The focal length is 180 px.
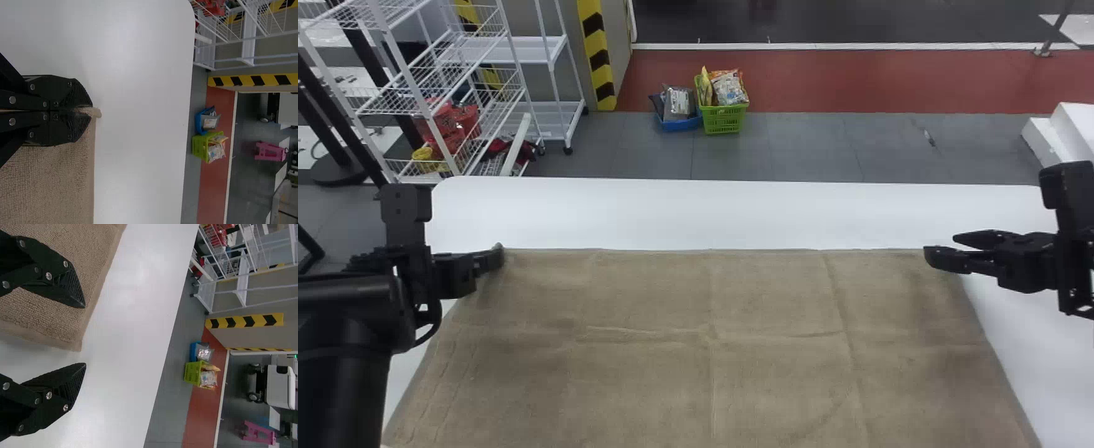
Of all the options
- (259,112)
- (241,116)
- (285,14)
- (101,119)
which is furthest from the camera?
(259,112)

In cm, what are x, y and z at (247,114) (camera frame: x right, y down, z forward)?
(166.2, 7.3, 305.9)

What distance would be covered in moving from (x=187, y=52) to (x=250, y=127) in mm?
3392

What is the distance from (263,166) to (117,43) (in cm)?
489.9

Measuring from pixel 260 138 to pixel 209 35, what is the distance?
2949 millimetres

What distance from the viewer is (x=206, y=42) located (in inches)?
60.18

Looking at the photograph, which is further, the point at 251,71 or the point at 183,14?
the point at 251,71

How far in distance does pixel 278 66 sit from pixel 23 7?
6.079 feet

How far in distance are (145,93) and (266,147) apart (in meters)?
4.01

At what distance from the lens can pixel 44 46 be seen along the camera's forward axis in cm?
17.1

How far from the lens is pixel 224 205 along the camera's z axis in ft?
8.77

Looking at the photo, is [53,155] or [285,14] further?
[285,14]

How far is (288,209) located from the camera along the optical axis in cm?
601.6

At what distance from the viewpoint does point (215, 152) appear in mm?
1738

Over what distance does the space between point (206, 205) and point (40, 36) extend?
2572mm

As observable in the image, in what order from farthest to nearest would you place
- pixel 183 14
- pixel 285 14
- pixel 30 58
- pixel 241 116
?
pixel 241 116 → pixel 285 14 → pixel 183 14 → pixel 30 58

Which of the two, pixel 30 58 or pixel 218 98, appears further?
pixel 218 98

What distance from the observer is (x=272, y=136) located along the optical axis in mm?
4523

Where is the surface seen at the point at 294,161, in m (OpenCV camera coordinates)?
(5.868, 2.071, 7.285)

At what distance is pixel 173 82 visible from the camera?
1.002 feet

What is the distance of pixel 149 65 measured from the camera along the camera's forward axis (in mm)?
265

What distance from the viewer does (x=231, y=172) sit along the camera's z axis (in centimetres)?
276.7

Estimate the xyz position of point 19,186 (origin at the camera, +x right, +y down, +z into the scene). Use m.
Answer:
(-0.117, 0.069, 0.164)
